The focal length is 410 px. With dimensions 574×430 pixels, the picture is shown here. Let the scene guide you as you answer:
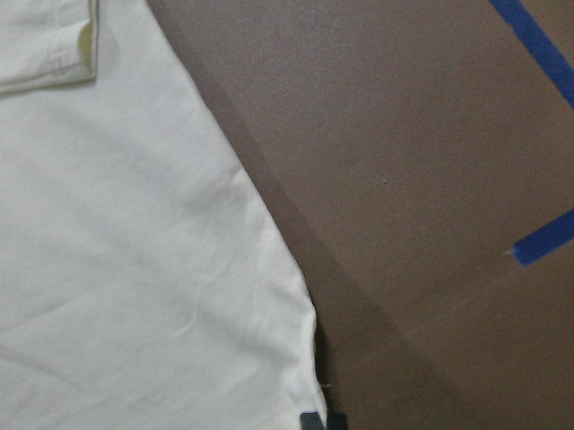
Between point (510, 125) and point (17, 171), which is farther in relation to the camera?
point (17, 171)

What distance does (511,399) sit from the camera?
0.17m

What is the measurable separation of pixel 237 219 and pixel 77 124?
100 millimetres

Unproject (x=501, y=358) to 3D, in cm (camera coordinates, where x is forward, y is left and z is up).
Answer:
(16.7, -8.6, -5.9)

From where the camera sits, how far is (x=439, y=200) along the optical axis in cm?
17.9

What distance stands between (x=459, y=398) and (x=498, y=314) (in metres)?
0.04

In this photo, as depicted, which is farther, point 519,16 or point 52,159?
point 52,159

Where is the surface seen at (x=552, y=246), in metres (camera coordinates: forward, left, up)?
(0.169, -0.108, -0.014)

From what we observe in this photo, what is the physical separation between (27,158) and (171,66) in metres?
0.09

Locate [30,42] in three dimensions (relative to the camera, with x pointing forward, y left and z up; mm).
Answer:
(223, 139, 93)

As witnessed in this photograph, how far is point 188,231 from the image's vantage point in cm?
19.5

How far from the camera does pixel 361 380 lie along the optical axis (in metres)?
0.17

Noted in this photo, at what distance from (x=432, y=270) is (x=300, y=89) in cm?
10.2

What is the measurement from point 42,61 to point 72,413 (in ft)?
0.59

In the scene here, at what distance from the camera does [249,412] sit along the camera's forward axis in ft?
0.59

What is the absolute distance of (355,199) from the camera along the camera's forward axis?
0.606ft

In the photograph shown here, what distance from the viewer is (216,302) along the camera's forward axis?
188 mm

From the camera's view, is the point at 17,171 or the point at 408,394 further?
the point at 17,171

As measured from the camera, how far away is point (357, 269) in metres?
0.18

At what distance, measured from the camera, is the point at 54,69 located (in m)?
0.22

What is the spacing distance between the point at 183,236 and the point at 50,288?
0.237ft
